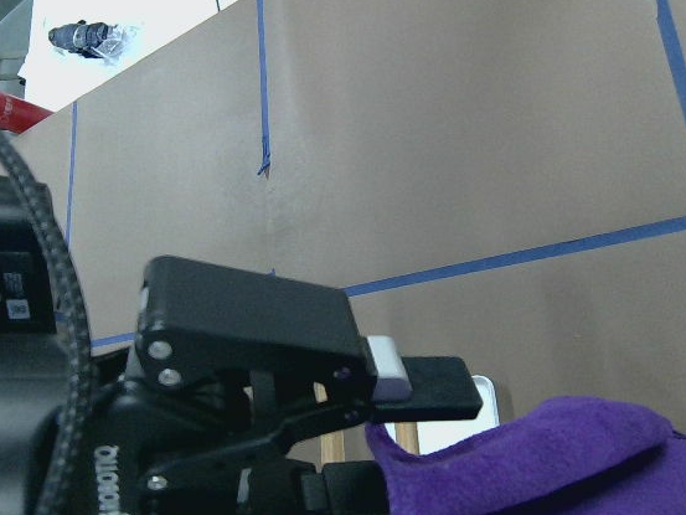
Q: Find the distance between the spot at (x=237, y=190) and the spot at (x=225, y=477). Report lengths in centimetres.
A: 53.6 cm
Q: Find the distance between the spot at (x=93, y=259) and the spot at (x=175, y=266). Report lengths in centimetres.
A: 74.9 cm
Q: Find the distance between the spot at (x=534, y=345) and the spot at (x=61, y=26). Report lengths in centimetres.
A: 117.7 cm
